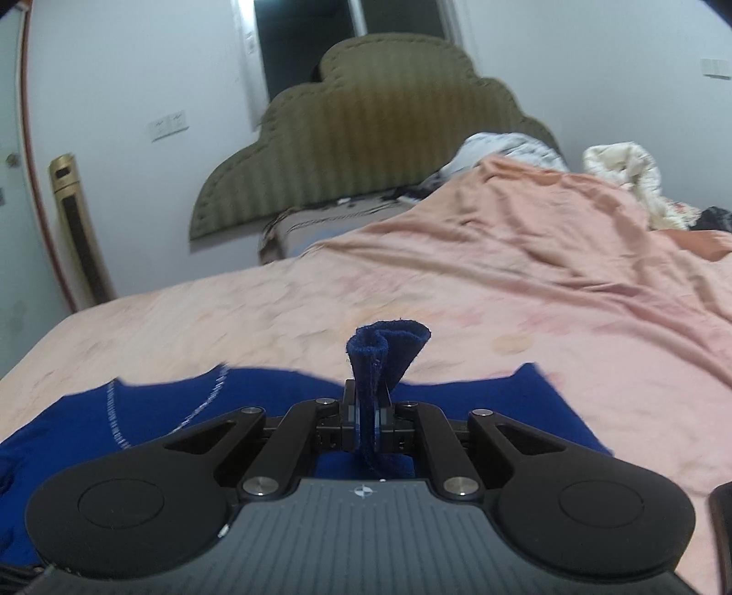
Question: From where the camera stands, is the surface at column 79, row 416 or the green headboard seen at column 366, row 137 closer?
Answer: The surface at column 79, row 416 is nearer.

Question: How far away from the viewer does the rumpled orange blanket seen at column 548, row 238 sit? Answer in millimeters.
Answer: Depth: 484 mm.

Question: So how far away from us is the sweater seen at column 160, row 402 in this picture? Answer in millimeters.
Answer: 331 mm, roughly.

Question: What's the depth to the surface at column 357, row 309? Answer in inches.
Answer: Approximately 17.9 in.

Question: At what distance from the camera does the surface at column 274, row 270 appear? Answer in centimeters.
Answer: About 66.8 cm from the camera.

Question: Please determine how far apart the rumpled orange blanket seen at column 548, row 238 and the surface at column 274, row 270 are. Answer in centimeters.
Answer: Approximately 51.2 cm.

